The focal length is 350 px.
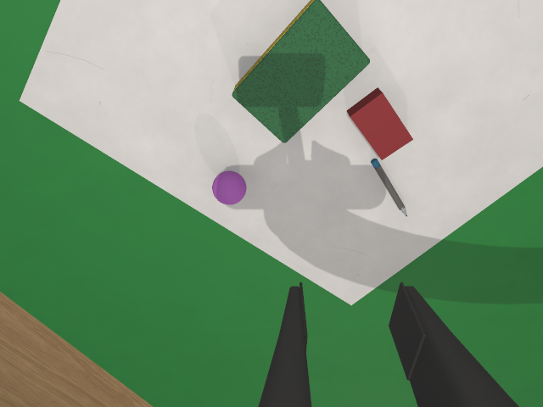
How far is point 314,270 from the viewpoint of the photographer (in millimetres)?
504

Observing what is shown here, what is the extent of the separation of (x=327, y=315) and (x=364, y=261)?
4.92 inches

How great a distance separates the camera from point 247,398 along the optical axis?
69.4 cm

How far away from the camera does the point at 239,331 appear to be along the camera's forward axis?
58.1 cm

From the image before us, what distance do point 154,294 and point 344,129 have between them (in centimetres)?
37.4

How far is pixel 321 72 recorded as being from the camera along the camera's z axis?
1.064 ft

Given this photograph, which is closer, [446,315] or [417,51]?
[417,51]

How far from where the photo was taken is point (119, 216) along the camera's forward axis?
1.496 ft

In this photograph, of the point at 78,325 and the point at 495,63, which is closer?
the point at 495,63

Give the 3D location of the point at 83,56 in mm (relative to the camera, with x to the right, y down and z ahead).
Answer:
(-189, -148, 349)

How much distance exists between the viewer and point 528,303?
540mm

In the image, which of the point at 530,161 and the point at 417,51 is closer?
the point at 417,51

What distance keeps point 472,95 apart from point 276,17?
22.0cm

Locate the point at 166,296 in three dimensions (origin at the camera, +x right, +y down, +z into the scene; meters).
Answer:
(-0.162, 0.144, 0.537)

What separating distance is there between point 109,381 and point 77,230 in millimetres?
1667

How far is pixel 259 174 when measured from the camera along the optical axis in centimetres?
42.0

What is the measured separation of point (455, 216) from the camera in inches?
17.77
